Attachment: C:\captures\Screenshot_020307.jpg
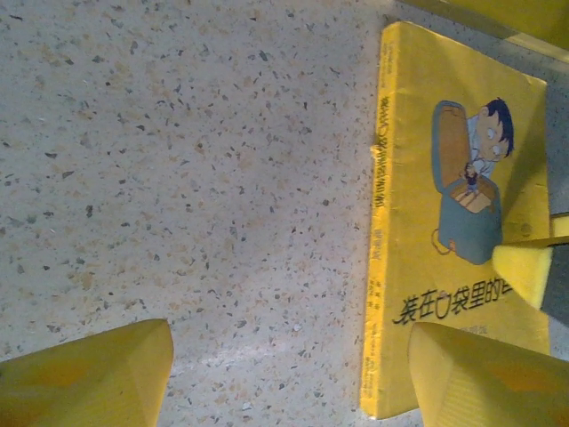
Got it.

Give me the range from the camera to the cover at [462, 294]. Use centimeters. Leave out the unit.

20.9

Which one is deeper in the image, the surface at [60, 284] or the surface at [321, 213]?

surface at [321, 213]

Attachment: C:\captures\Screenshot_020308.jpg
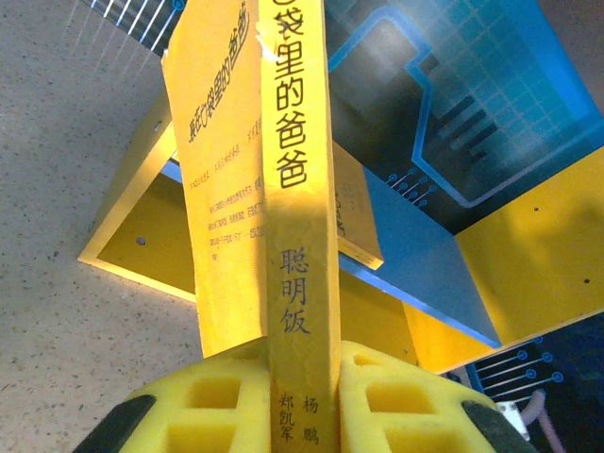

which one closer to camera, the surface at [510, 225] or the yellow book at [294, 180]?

yellow book at [294, 180]

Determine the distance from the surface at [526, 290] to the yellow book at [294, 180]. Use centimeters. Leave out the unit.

54.4

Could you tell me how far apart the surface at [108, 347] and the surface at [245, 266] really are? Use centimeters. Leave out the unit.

23.6

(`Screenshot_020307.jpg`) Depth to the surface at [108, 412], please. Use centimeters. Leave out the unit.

6.3

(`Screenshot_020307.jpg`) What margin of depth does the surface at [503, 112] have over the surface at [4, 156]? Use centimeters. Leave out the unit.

11.5

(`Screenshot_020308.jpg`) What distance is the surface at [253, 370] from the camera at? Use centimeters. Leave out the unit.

7.3

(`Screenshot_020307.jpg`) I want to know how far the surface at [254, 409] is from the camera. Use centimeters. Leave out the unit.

15.7

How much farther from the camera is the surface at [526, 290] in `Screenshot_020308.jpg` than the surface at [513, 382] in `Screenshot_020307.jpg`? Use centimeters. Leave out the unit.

43.7

